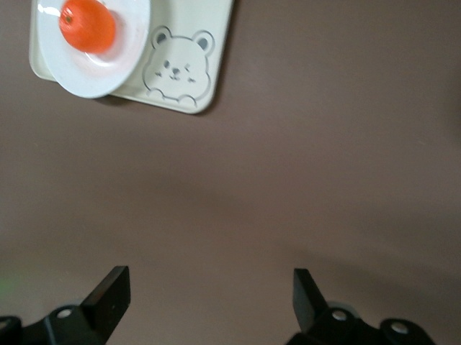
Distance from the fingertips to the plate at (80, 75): 44.2 cm.
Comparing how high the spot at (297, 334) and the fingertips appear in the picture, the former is lower.
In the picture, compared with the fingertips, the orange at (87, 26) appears higher.
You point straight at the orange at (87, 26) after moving 18.9 cm to the left and 23.8 cm up.
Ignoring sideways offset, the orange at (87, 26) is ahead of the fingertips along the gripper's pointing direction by 25.3 cm.
